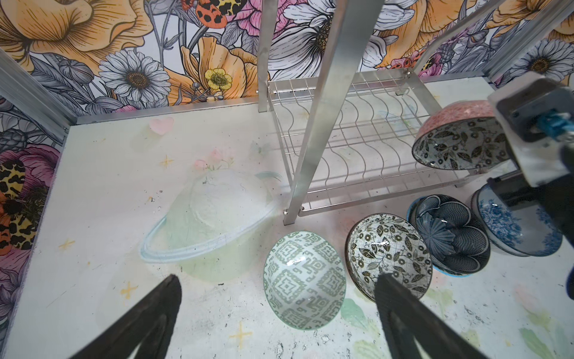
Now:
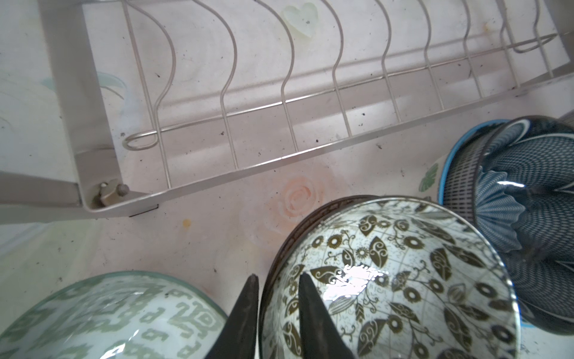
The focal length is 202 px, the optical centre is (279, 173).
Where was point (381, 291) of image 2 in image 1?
[389, 261]
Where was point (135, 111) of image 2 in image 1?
[285, 186]
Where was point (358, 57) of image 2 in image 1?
[372, 168]
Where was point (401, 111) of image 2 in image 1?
[390, 191]
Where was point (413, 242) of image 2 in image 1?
[398, 238]
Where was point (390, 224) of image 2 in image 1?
[388, 230]
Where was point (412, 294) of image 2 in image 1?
[401, 261]
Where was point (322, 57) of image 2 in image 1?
[358, 168]
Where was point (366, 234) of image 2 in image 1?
[380, 235]
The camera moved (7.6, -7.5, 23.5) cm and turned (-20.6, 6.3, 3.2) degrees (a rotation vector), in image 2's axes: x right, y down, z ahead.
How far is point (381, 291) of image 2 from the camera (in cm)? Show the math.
In image 1: (389, 261)
Lens distortion: small, but non-square pixels can throw off triangulation
Depth by eye: about 13.4 cm
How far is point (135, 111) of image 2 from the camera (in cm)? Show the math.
In image 1: (285, 186)
Lens distortion: small
Corrected for the turn = (285, 186) rotated by (20.6, -6.3, -3.2) degrees = (261, 112)
Disparity in x = 261 - 135 = 126 px
Pixels from centre = 261 - 279 = -18 px
Depth = (focal length * move right - pixels from centre * move ahead) / disparity = (202 * 7.6 - (-18) * 23.5) / 126 = (1535.2 - (-423)) / 126 = 1958.2 / 126 = 15.5 cm
